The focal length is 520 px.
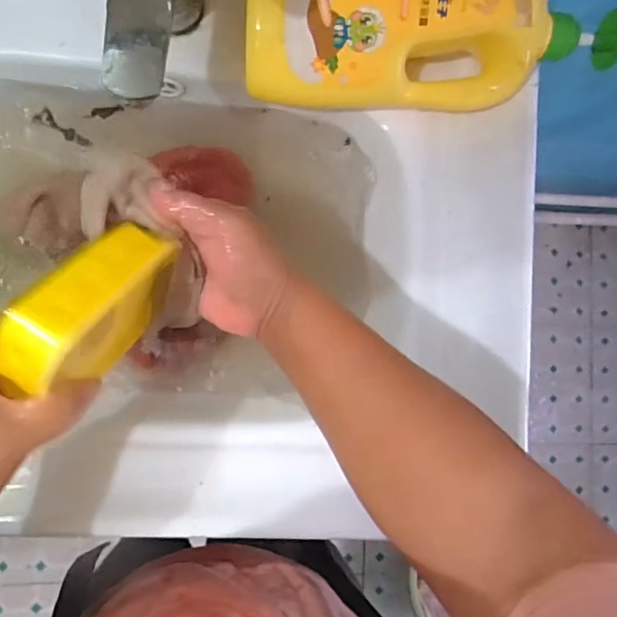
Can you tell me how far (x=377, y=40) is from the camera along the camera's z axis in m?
0.361

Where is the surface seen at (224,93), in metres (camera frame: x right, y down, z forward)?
(-0.073, -0.187, 0.436)

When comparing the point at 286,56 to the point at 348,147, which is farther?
the point at 348,147

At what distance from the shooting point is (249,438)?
1.308 ft

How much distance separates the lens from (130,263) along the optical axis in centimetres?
28.8

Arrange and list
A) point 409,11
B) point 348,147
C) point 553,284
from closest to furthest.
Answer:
point 409,11, point 348,147, point 553,284

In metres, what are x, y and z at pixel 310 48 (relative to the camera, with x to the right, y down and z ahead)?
(0.001, -0.185, 0.360)

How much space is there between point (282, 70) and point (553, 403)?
1210 millimetres

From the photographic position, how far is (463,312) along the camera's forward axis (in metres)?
0.431

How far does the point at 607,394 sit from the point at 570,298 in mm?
262

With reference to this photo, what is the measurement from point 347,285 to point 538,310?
1.023 meters

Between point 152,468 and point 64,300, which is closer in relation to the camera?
point 64,300

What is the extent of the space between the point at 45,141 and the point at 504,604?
1.469ft

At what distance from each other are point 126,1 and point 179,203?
4.59 inches

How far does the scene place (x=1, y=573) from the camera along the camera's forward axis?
3.495 feet

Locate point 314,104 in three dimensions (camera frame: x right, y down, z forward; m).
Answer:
(0.004, -0.153, 0.381)

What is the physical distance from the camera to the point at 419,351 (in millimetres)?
433

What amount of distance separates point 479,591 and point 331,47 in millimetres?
342

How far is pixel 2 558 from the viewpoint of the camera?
1.074 meters

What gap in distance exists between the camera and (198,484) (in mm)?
389

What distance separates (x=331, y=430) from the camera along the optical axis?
1.044ft

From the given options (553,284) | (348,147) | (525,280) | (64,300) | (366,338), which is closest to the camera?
(64,300)

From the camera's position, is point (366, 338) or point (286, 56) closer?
point (366, 338)
